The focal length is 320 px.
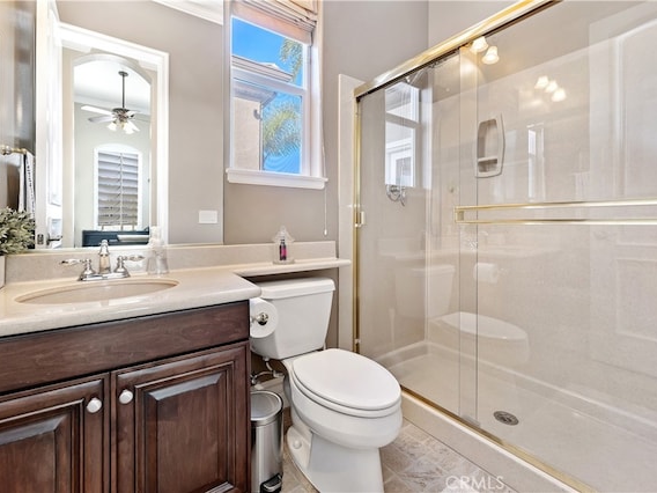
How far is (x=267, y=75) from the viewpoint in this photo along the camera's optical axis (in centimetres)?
177

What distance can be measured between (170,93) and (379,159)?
1.27 metres

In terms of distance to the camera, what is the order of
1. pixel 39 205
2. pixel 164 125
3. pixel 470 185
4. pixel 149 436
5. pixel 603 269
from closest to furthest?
pixel 149 436 < pixel 39 205 < pixel 164 125 < pixel 603 269 < pixel 470 185

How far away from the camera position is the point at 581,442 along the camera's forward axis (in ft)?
4.95

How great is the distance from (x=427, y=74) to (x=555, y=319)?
1567 millimetres

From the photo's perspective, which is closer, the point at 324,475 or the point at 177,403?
the point at 177,403

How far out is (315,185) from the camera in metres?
1.83

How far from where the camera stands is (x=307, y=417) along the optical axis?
1.17 metres

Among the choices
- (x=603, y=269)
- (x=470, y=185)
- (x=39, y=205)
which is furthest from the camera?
(x=470, y=185)

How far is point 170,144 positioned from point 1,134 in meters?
0.56

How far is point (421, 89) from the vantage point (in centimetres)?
202

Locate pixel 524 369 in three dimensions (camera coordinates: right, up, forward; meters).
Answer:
(1.11, -0.70, 1.86)

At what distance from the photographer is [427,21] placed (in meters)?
2.47

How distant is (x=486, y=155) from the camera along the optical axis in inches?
80.2

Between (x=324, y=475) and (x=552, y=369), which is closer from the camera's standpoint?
(x=324, y=475)

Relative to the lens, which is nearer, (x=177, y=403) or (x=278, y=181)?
(x=177, y=403)

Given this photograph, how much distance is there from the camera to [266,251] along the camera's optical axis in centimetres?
165

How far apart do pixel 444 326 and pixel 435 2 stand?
7.80 feet

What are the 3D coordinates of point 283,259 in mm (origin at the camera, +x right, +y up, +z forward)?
(-237, -69, 1641)

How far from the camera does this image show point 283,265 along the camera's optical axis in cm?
157

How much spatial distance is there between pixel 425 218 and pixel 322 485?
1.60m

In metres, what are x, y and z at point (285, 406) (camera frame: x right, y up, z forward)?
(-0.25, -0.89, 1.75)

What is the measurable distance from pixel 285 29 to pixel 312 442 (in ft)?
6.81
